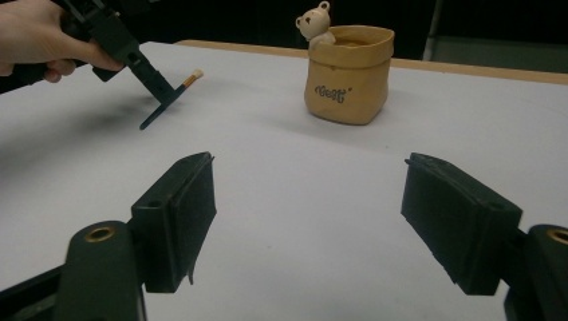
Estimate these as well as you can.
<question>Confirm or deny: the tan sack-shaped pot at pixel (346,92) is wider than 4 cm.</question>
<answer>yes</answer>
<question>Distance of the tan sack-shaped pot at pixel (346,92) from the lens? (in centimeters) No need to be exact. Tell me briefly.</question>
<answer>The camera is 27 cm from the tan sack-shaped pot at pixel (346,92).</answer>
